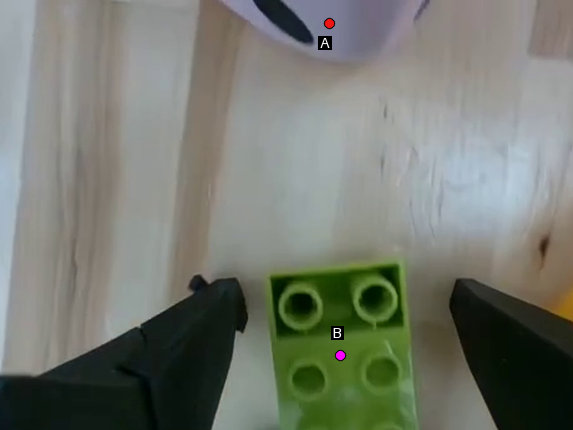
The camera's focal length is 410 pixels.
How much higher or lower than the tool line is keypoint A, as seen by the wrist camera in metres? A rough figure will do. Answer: up: 0.07 m
